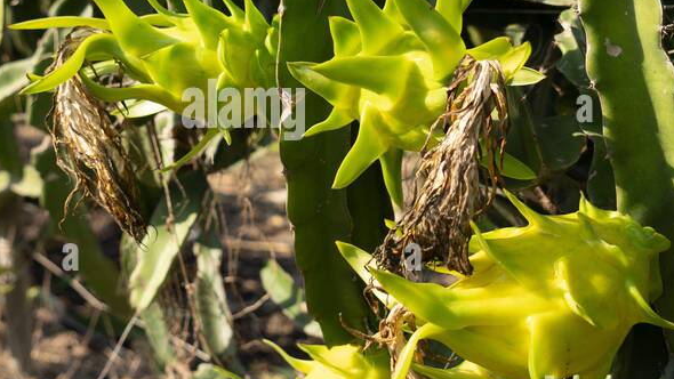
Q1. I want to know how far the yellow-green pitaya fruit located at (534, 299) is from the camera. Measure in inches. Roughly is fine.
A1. 24

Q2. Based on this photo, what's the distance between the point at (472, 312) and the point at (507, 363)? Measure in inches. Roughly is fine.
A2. 1

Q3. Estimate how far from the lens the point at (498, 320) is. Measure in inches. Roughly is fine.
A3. 24

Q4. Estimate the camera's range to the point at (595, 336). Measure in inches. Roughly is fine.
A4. 25

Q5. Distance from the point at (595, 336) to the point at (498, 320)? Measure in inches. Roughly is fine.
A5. 2

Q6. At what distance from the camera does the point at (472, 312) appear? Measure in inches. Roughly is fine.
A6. 24

